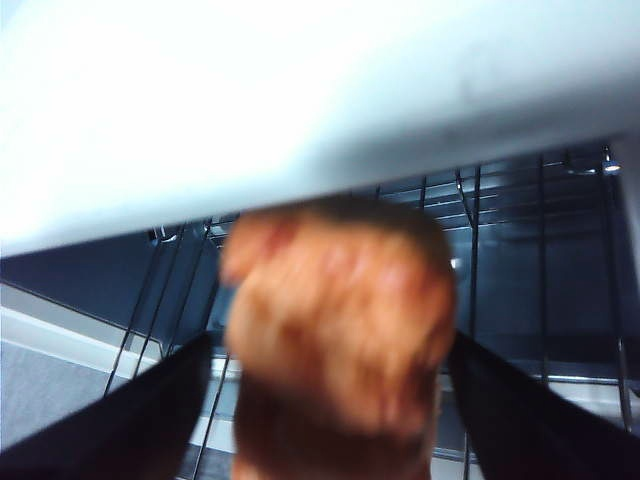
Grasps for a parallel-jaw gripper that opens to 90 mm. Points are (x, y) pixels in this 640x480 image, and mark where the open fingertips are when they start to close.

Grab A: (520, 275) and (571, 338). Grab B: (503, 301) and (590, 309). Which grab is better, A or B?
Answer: B

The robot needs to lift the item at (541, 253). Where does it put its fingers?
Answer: [[514, 298], [575, 296]]

